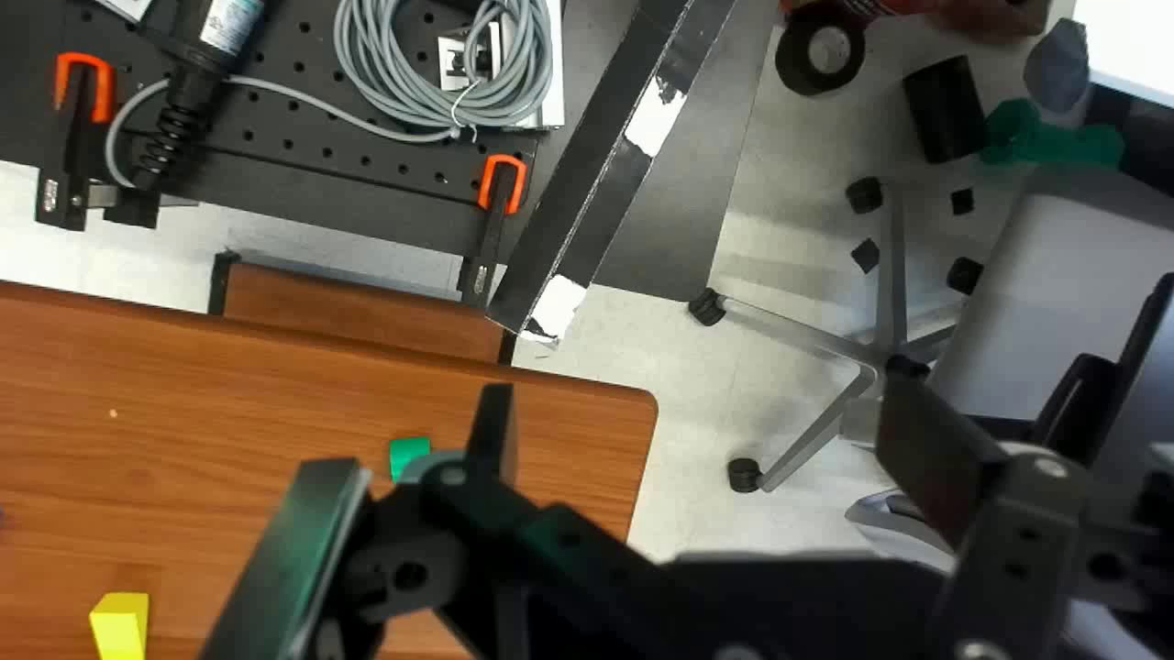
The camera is 20.2 inches above the table.
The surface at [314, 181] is 0.7 inches above the table.
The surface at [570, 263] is 0.8 inches above the table.
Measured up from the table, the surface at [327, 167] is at 0.9 inches.
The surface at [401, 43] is 0.8 inches above the table.
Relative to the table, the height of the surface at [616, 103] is 0.7 inches.
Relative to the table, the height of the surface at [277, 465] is 0.0 inches.
